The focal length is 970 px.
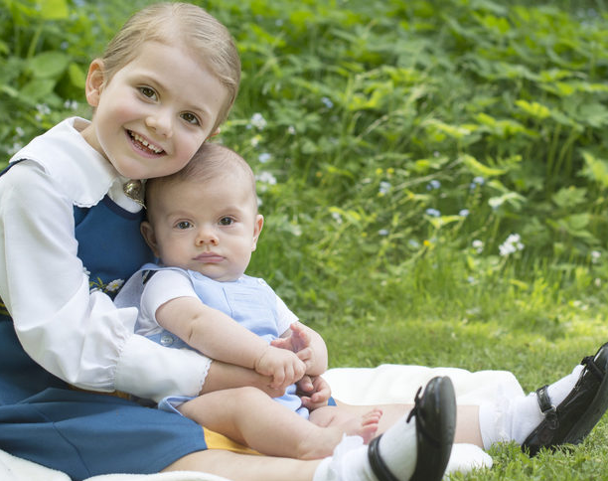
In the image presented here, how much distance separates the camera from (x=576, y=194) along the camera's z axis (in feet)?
16.4

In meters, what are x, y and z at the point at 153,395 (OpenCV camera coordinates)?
(-0.36, 0.37, 2.36)

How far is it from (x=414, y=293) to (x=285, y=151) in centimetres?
112

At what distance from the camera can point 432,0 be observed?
20.5ft

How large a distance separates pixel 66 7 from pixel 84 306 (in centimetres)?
345

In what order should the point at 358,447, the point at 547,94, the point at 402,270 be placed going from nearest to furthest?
the point at 358,447, the point at 402,270, the point at 547,94

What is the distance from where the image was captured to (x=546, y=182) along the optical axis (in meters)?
5.33

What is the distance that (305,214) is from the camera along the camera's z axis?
4.78m

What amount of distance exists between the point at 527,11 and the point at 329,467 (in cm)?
458

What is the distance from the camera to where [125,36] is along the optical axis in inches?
97.0

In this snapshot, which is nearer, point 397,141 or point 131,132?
point 131,132

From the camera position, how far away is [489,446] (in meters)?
2.48

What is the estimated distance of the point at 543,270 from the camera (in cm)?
479

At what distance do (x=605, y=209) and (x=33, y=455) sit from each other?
3.67 meters

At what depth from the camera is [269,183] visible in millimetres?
4651

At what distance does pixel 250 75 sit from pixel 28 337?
3.34 meters

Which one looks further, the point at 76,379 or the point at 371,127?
the point at 371,127

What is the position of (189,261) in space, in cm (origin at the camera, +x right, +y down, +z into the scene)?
(-29, 5, 250)

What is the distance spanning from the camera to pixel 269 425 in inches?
89.0

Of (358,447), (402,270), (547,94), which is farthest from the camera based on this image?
(547,94)

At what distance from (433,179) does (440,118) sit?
411mm

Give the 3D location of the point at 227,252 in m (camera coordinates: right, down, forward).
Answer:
(-0.20, 0.03, 2.50)

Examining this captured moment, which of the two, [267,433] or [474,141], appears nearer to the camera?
[267,433]
